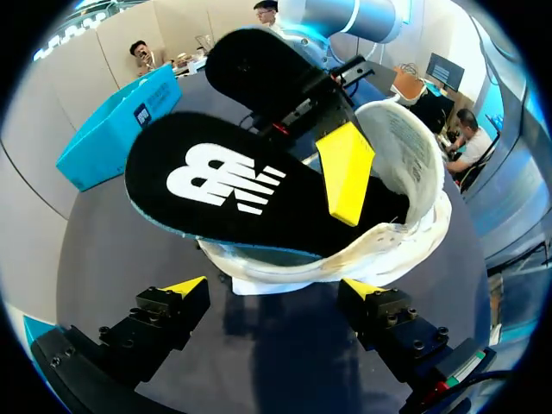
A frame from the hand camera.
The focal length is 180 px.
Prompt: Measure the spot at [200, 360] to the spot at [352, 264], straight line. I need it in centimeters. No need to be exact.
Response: 19 cm.

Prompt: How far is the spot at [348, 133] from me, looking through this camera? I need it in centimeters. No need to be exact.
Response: 8 cm.

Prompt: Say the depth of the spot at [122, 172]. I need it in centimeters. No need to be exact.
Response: 30 cm.

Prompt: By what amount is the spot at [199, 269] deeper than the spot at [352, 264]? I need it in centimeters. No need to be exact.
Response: 9 cm.

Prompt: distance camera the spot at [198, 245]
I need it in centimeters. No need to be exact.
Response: 21 cm.

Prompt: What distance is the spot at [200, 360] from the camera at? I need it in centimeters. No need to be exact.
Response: 14 cm.

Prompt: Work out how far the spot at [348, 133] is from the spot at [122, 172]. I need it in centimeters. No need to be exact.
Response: 44 cm.

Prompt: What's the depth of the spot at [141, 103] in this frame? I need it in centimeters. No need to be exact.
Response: 28 cm.

